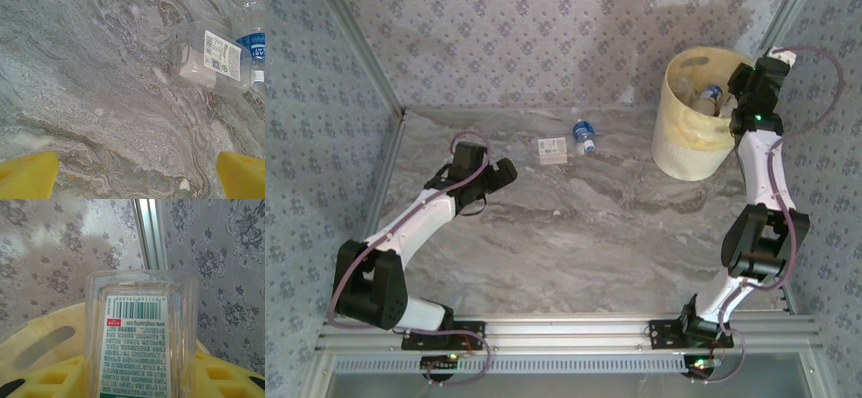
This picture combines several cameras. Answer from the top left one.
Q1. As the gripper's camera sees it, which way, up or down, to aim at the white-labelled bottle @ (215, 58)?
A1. up

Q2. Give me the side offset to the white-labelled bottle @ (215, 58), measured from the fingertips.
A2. 12.1 cm to the right

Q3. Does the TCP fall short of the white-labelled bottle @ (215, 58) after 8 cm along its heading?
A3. yes

